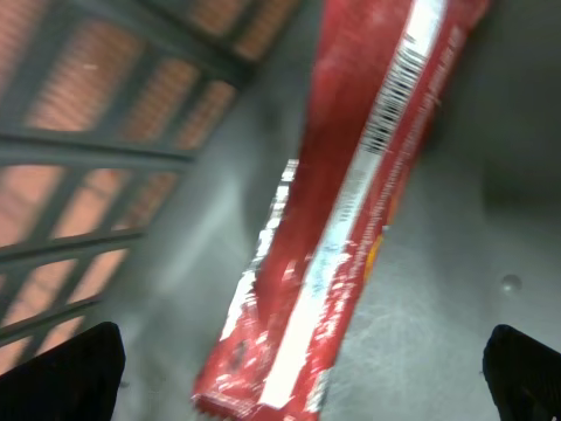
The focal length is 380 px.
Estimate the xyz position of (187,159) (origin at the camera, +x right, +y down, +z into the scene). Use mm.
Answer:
(-33, -18, 136)

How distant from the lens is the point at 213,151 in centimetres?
14.2

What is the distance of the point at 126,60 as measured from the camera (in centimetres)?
8.6

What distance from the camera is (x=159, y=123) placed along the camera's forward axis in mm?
110

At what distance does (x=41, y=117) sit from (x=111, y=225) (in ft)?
0.179

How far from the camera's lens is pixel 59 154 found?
0.296 feet

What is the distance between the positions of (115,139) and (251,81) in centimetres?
5.2

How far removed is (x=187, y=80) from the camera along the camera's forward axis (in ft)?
0.347

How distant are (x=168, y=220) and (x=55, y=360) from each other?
3.11 inches

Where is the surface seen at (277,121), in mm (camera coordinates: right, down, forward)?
(-1, -33, 140)

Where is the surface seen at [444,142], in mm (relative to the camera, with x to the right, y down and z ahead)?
(56, -23, 126)

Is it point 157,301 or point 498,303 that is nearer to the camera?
point 498,303

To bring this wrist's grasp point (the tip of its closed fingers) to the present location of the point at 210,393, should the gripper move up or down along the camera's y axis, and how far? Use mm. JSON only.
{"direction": "down", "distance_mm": 33}

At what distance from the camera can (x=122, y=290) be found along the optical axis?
165mm

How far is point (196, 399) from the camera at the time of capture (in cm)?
14.3

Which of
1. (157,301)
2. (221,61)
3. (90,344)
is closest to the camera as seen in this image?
(90,344)

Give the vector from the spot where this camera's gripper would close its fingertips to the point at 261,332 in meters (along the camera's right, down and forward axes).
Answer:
(-0.010, 0.007, 0.033)

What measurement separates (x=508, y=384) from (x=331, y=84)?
0.087 metres

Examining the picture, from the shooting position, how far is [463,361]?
0.134m

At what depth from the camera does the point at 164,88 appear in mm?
101

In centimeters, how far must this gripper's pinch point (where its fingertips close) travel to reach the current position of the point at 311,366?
4.6

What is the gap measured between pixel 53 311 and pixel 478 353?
152mm

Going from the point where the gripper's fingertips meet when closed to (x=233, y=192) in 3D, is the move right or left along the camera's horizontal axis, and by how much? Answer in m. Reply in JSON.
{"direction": "left", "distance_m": 0.022}

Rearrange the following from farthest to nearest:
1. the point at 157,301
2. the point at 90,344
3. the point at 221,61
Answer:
1. the point at 157,301
2. the point at 221,61
3. the point at 90,344

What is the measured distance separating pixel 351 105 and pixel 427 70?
25 millimetres

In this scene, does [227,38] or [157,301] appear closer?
[227,38]
